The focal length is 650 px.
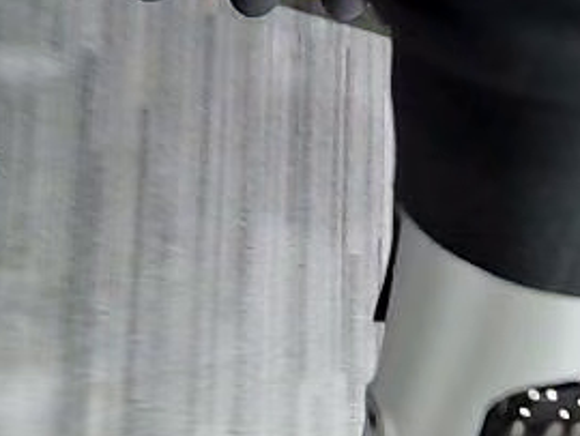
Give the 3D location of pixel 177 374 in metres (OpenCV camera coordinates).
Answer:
(-0.109, 0.150, 0.653)

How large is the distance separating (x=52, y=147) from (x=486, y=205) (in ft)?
1.81

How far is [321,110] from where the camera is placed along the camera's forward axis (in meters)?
0.77

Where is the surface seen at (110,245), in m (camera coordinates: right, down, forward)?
(-0.163, 0.023, 0.607)

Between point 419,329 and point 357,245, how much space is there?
713 millimetres

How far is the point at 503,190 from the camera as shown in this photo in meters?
0.07

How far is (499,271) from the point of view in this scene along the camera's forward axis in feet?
0.26

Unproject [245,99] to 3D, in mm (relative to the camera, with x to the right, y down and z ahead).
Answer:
(-48, -131, 699)

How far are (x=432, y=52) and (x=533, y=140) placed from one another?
1.4 cm

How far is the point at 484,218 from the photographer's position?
75 millimetres

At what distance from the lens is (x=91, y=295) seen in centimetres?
60.0

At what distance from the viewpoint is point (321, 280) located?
0.77m

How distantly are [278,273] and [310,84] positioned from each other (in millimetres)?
227

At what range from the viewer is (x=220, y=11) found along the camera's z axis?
677 millimetres

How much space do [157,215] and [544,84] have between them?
1.956 ft

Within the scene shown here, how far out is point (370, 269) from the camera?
0.82m

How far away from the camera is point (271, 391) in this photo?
0.72 m

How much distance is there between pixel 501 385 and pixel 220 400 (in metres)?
0.62
